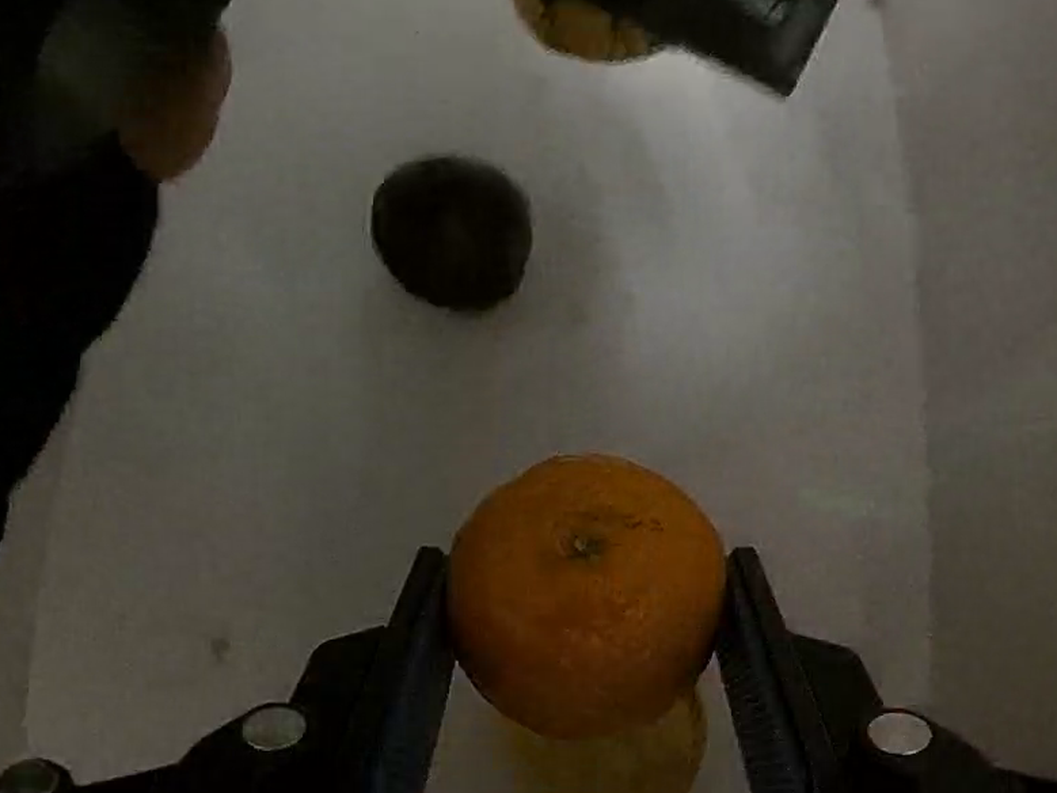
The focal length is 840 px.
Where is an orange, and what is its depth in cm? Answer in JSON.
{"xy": [582, 596], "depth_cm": 10.0}
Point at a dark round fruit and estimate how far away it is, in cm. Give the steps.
Pixel: (447, 223)
Endpoints: (372, 234), (531, 234)
Span in pixels = 531 - 372 = 159 px
Actual span ≈ 4.1 cm
Distance = focal length * actual span / span in pixels = 840 * 4.1 / 159 = 21.7 cm
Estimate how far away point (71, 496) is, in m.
0.21
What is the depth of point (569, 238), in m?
0.23
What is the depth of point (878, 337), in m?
0.21
